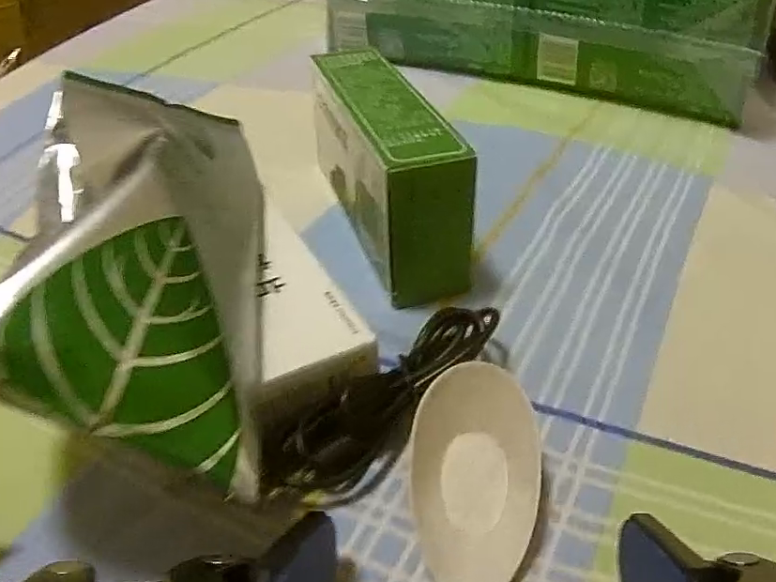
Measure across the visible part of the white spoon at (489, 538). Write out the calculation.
Real size: about 3.0 cm
Opposite edges: (418, 541), (538, 537)
Size in the image = sqrt((538 - 418)^2 + (541 - 537)^2) = 120 px
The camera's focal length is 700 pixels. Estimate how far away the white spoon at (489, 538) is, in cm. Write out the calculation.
Depth = focal length * real size / size in the image = 700 * 3.0 / 120 = 17.5 cm
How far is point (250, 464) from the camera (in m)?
0.153
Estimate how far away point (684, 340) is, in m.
0.234
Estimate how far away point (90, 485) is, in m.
0.177
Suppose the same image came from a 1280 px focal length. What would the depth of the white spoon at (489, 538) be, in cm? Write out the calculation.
Depth = focal length * real size / size in the image = 1280 * 3.0 / 120 = 32.0 cm
